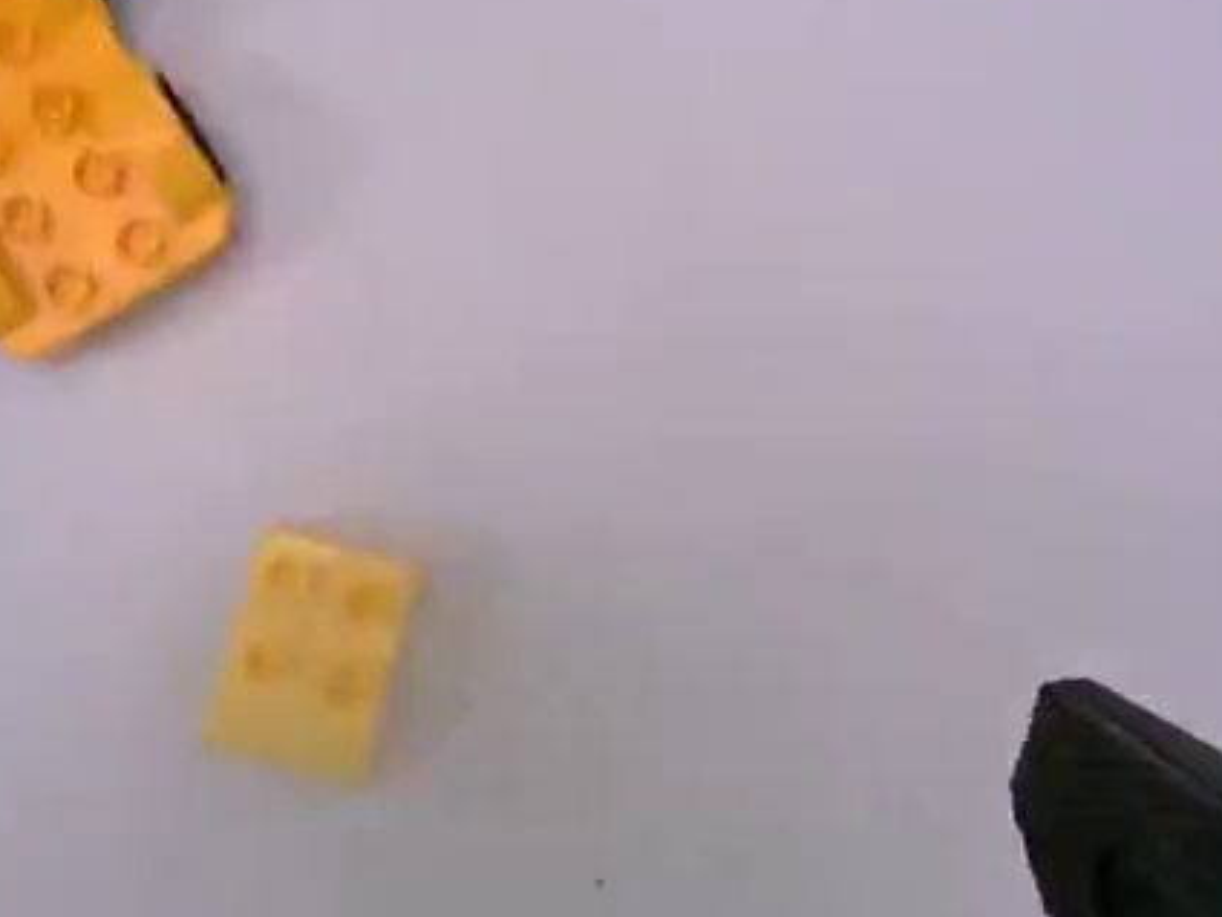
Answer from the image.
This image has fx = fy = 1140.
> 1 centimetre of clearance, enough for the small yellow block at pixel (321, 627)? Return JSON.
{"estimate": false}
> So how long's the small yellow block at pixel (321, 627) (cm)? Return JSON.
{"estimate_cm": 4.3}
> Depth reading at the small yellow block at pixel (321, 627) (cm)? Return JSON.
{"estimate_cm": 21.5}
